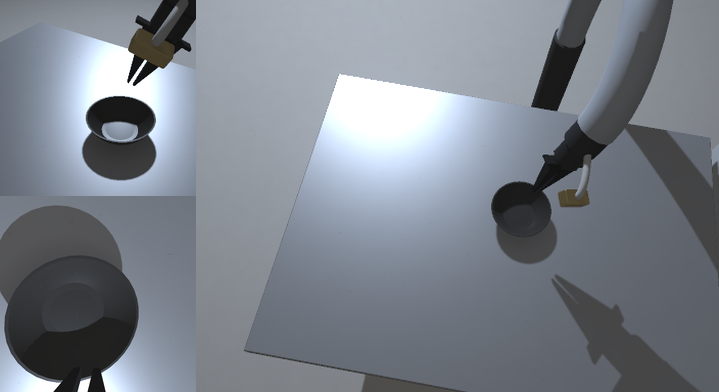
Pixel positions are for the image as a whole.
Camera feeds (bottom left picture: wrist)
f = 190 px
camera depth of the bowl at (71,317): 23.0 centimeters.
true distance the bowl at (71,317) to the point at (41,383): 9.1 centimeters.
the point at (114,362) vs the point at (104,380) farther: The point at (104,380).
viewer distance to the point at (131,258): 24.4 centimeters.
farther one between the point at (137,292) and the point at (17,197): The point at (137,292).
